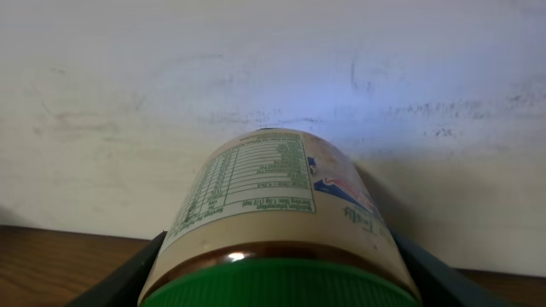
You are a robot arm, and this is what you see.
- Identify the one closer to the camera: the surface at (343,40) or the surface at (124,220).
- the surface at (343,40)
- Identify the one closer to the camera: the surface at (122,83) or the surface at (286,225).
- the surface at (286,225)
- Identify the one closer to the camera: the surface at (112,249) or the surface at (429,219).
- the surface at (429,219)
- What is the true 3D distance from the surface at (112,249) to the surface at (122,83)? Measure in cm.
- around 21.3 centimetres
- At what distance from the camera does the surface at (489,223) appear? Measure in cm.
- around 17.1 centimetres
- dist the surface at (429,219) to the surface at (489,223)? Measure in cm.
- around 3.4 centimetres
